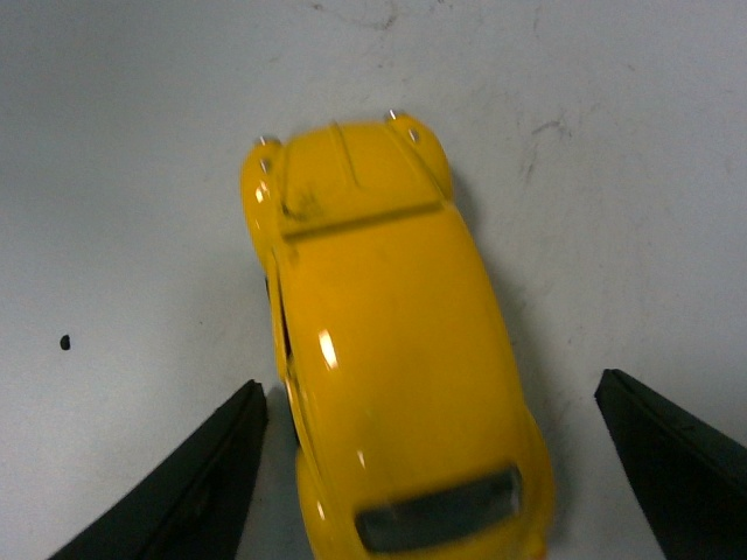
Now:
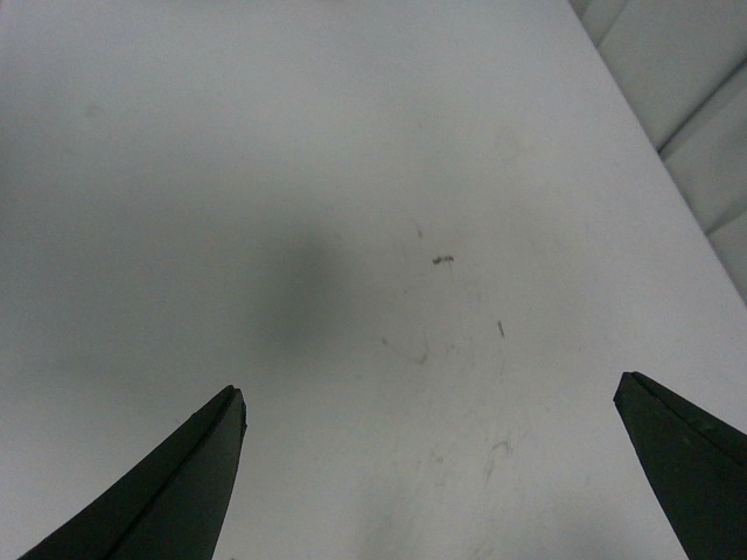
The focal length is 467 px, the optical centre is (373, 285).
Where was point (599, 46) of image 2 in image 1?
out of view
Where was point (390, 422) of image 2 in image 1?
[369, 109]
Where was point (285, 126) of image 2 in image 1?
out of view
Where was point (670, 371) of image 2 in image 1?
out of view
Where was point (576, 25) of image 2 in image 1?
out of view
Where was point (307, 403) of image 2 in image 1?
[220, 96]
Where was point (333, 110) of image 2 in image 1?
out of view
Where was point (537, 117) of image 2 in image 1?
out of view
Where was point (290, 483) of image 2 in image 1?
[197, 208]
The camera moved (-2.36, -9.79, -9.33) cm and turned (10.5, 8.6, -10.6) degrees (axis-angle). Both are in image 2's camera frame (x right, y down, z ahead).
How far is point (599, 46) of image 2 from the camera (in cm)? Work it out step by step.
In image 1: out of view, so can't triangulate
Depth by eye ≈ 46.0 cm
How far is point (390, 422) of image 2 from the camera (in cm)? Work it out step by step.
In image 1: (369, 109)
Lens distortion: small
With the camera's turn undone = (369, 109) rotated by (-10.5, -8.6, 10.6) degrees = (324, 196)
Shift in y = 196 - 422 = -226 px
Pixels from centre = 196 - 285 = -89 px
Depth = (focal length · move down - pixels from centre · move ahead) / shift = (467 · (-9.79) - (-89) · (-9.33)) / (-226) = (-4571.93 - 830.37) / (-226) = -5402.3 / (-226) = 23.9 cm
